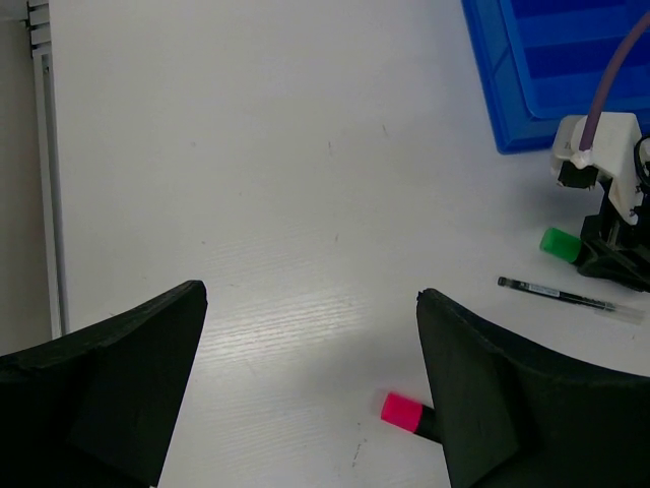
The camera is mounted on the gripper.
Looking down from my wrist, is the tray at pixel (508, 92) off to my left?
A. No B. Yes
A.
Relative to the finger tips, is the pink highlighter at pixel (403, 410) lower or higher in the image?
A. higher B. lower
B.
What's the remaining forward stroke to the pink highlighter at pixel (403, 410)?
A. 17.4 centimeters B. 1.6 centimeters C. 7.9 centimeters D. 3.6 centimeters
D.
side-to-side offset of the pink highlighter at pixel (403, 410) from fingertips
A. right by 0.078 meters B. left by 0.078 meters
A.
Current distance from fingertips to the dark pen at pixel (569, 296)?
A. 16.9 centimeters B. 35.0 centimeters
B.
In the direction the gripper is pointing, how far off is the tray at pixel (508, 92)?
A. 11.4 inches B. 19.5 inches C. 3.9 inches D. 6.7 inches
A.
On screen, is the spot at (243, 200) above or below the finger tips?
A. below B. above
B.
